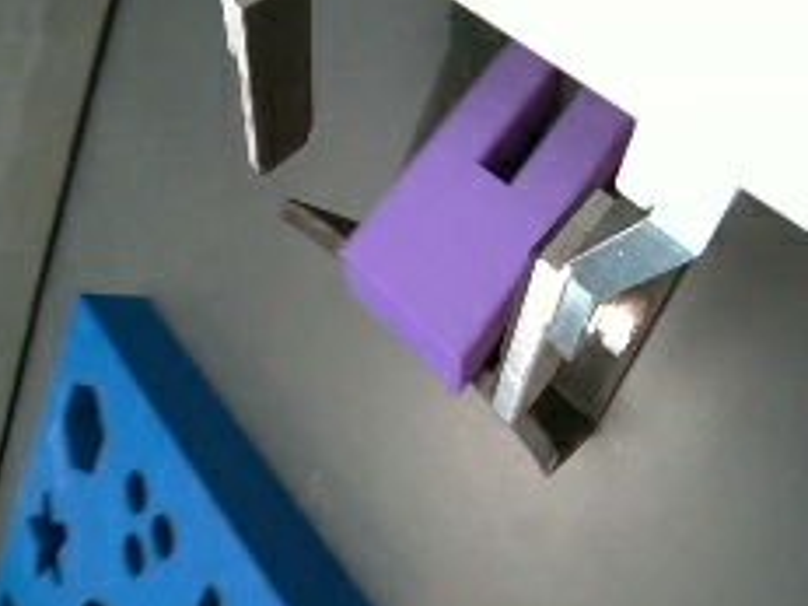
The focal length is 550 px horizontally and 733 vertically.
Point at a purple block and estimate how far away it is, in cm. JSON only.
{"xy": [438, 260], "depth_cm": 18.1}
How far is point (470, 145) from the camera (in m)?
0.197
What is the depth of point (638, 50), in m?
0.067
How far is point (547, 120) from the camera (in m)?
0.223
